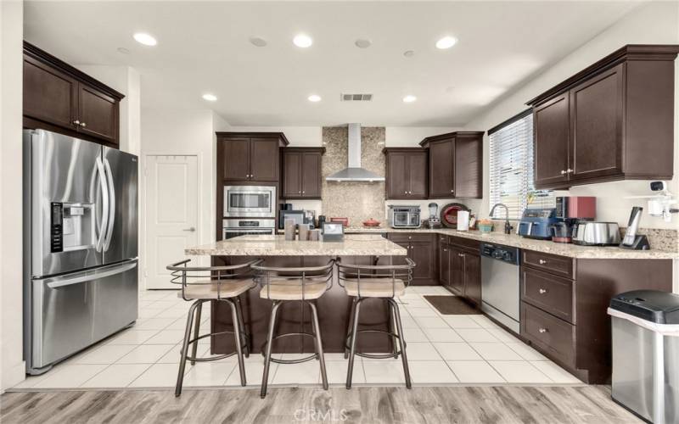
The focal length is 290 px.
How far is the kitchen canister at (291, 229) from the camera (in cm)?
281.6
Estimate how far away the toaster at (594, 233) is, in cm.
233.2
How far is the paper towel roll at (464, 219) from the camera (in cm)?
461.7
